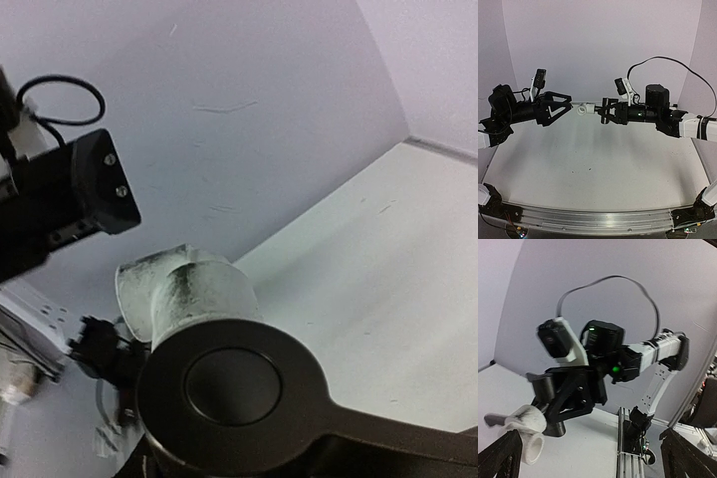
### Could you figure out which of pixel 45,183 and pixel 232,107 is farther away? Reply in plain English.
Pixel 232,107 is further away.

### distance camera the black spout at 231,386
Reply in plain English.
It's roughly 1.9 inches from the lens.

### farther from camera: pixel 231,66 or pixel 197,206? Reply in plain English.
It's pixel 197,206.

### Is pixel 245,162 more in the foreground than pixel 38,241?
no

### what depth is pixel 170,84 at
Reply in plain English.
About 22.5 inches from the camera.

